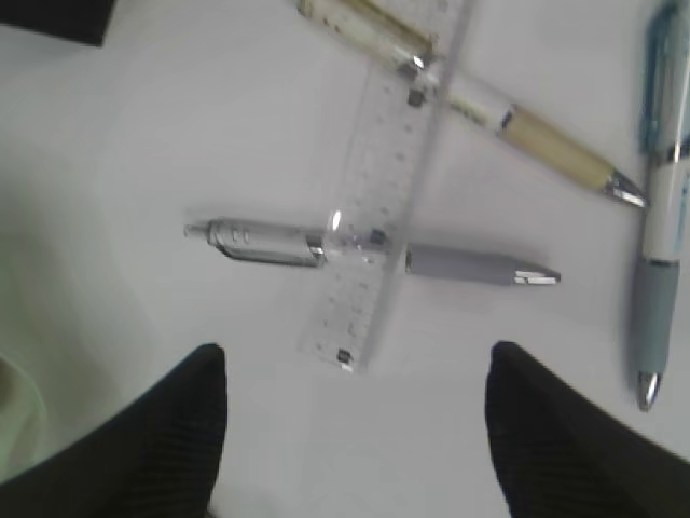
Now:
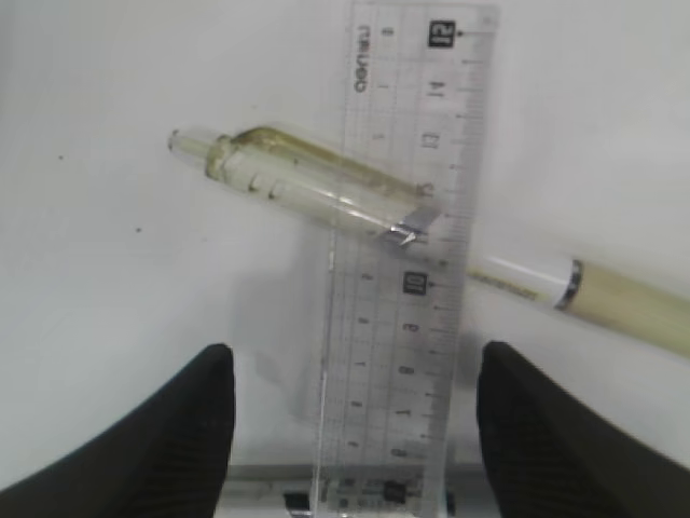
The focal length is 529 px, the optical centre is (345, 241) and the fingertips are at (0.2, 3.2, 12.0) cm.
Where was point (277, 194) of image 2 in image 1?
[341, 27]
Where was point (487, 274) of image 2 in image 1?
[459, 104]
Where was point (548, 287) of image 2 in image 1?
[493, 116]
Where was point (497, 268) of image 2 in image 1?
[466, 100]
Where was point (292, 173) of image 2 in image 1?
[353, 15]
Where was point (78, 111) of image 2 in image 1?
out of view
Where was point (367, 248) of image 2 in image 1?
[390, 76]
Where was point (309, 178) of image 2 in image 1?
[364, 21]
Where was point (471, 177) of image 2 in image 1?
[463, 36]
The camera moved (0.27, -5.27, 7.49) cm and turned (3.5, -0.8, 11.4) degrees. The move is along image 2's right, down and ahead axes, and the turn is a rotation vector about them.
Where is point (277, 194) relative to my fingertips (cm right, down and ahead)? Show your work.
Match in image 1: (341, 27)
Lens distortion: small
Corrected for the turn = (341, 27) rotated by (-3.5, 0.8, -11.4) degrees = (310, 68)
Disparity in y = 68 - 194 = -126 px
Pixels from centre = 68 - 241 = -173 px
Depth = (focal length * move down - pixels from centre * move ahead) / disparity = (529 * (-5.27) - (-173) * 7.49) / (-126) = (-2787.83 - (-1295.77)) / (-126) = -1492.06 / (-126) = 11.8 cm
Right of the camera = (x - centre x) * depth / focal length = (277 - 345) * 11.8 / 529 = -1.5 cm
Down from the camera = (y - centre y) * depth / focal length = (194 - 241) * 11.8 / 529 = -1.0 cm
Offset = (right, down, depth) - fingertips = (-1.5, -1.0, 11.8) - (0.2, 3.2, 12.0) = (-1.7, -4.2, -0.2) cm
Is that point where the fingertips would close? no
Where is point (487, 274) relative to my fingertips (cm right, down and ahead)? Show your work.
Match in image 1: (459, 104)
Lens distortion: small
Corrected for the turn = (459, 104) rotated by (-3.5, 0.8, -11.4) degrees = (439, 117)
Disparity in y = 117 - 274 = -157 px
Pixels from centre = 117 - 241 = -124 px
Depth = (focal length * move down - pixels from centre * move ahead) / disparity = (529 * (-5.27) - (-124) * 7.49) / (-157) = (-2787.83 - (-928.76)) / (-157) = -1859.07 / (-157) = 11.8 cm
Right of the camera = (x - centre x) * depth / focal length = (487 - 345) * 11.8 / 529 = 3.2 cm
Down from the camera = (y - centre y) * depth / focal length = (274 - 241) * 11.8 / 529 = 0.7 cm
Offset = (right, down, depth) - fingertips = (3.2, 0.7, 11.8) - (0.2, 3.2, 12.0) = (3.0, -2.5, -0.2) cm
Is that point where the fingertips would close? no
